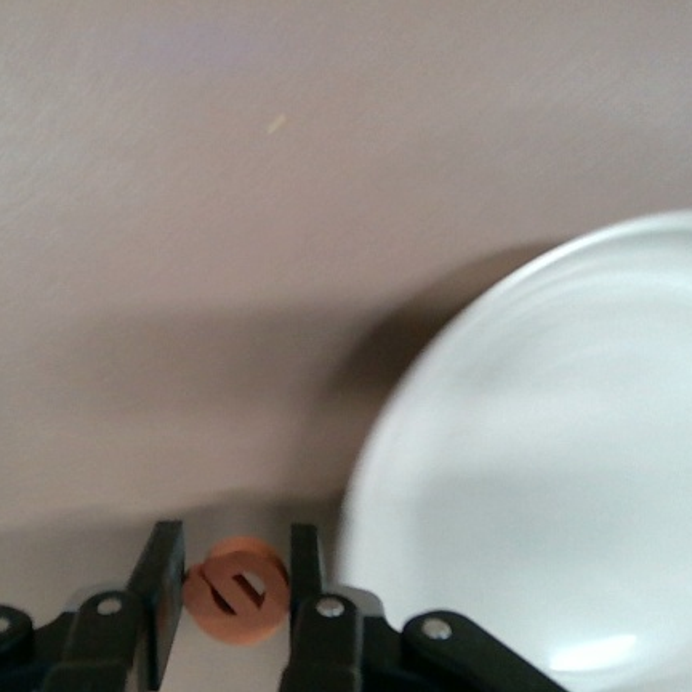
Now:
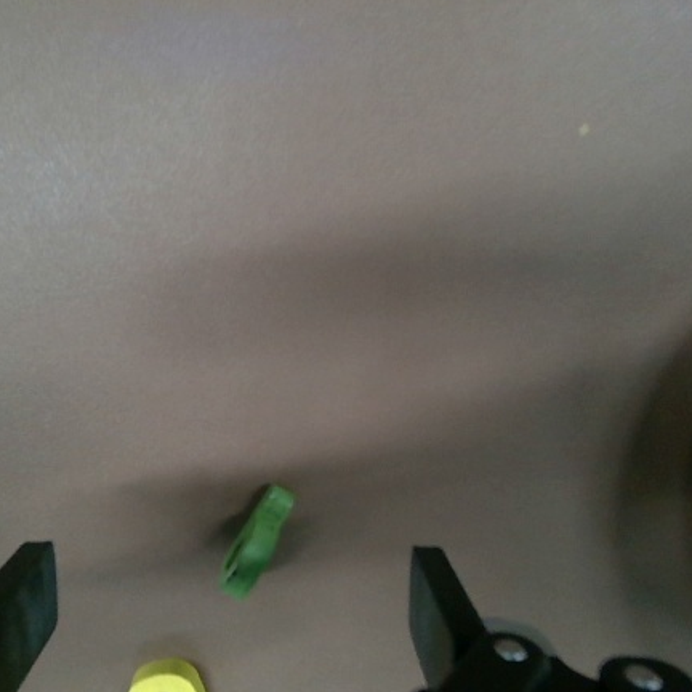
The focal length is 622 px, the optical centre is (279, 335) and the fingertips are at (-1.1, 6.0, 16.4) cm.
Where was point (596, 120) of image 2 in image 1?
[290, 113]
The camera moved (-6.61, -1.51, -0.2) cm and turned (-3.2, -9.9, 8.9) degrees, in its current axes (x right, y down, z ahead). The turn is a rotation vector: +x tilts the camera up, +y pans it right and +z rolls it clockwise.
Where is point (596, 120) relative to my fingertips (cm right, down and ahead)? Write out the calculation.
Same point in image 1: (290, 113)
Lens distortion: small
Without the rotation = (290, 113) rotated by (3.2, 9.9, -8.9) degrees = (361, 62)
Shift in x = 361 − 596 = -235 px
Pixels from centre = 361 − 279 = 82 px
Depth = (focal length × move right − pixels from centre × move ahead) / shift = (622 × (-6.61) − 82 × (-0.2)) / (-235) = (-4111.42 − (-16.4)) / (-235) = -4095.02 / (-235) = 17.4 cm
Right of the camera ≈ 9.0 cm
Down from the camera ≈ -6.1 cm
From the fingertips = (right, down, depth) − fingertips = (9.0, -6.1, 17.4) − (-1.1, 6.0, 16.4) = (10.1, -12.1, 1.0) cm
Between the fingers? no
